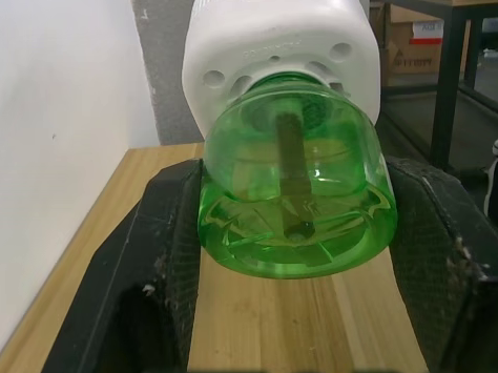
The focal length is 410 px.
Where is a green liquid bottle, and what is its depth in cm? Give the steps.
Pixel: (298, 205)
Edge pixels: (203, 175), (387, 175)
Size in pixels = 387 − 203 = 184 px
Physical size ≈ 3.8 cm
Distance from the camera = focal length × physical size ÷ size in pixels = 410 × 3.8 ÷ 184 = 8.5 cm
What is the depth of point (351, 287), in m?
0.308
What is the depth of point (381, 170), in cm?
8.4
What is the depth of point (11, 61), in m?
0.326
